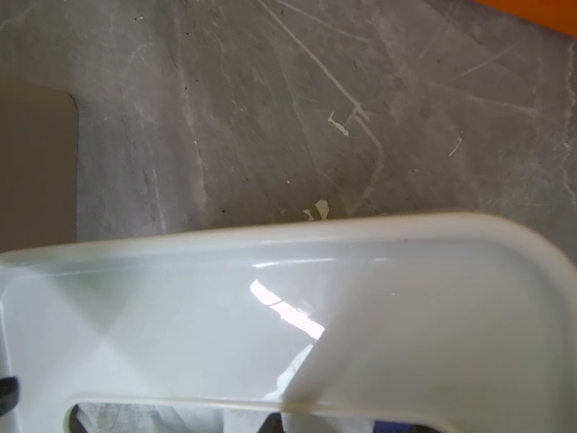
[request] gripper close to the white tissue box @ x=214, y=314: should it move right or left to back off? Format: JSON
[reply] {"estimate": "right"}
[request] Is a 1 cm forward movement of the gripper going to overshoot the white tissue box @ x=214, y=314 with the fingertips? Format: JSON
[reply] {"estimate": false}
